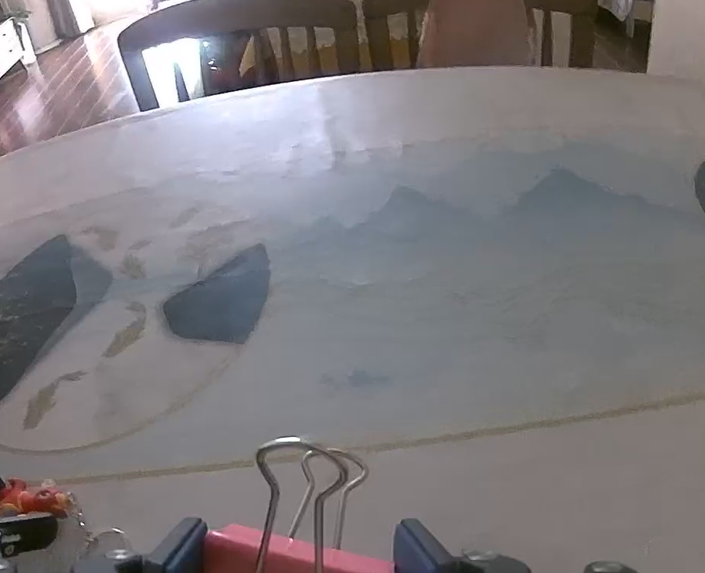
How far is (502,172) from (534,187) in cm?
3.1

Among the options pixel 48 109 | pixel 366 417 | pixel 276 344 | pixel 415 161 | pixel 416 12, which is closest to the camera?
pixel 366 417

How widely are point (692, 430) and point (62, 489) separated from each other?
0.340m

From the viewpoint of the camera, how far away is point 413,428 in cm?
28.0

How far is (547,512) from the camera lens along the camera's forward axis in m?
0.239

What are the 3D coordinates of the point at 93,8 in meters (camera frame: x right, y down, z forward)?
(-2.052, -2.436, 4.096)

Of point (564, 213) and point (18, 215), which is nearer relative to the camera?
point (564, 213)

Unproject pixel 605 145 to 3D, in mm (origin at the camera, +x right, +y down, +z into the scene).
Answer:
(229, -136, 480)

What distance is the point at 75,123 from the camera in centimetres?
263.5

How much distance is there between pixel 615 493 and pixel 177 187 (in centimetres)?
40.7

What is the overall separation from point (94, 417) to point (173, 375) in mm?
53

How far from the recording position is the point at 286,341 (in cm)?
33.1

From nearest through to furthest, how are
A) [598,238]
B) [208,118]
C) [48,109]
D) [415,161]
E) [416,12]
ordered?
[598,238], [415,161], [208,118], [416,12], [48,109]

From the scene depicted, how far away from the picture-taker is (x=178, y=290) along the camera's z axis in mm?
375

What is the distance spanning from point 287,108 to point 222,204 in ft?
0.574

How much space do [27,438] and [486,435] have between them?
26.1 centimetres

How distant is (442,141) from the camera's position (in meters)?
0.492

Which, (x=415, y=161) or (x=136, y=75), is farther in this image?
(x=136, y=75)

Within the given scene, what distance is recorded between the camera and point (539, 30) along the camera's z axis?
1.026 m

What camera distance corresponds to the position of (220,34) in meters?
0.984

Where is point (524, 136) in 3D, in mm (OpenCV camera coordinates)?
(154, -139, 493)

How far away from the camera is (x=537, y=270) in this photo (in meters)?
0.360

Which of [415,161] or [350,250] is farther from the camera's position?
[415,161]
